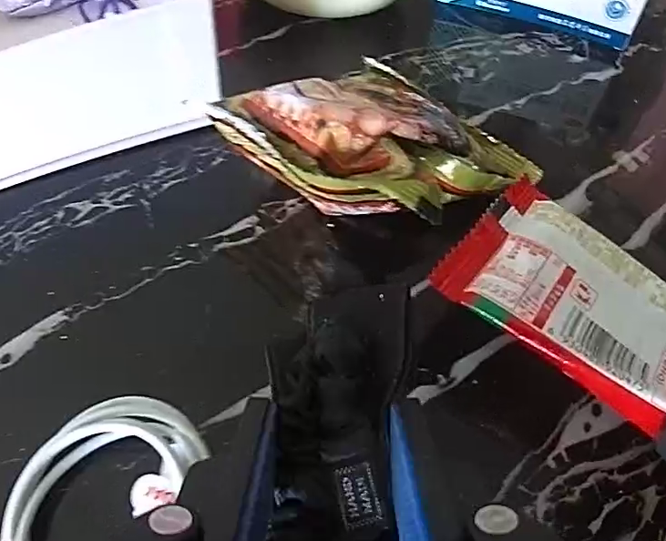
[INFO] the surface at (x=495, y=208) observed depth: 17 cm.
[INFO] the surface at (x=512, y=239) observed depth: 16 cm.
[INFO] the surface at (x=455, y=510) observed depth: 8 cm.
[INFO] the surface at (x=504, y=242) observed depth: 16 cm.
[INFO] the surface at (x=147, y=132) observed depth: 21 cm.
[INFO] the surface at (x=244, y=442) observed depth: 10 cm.
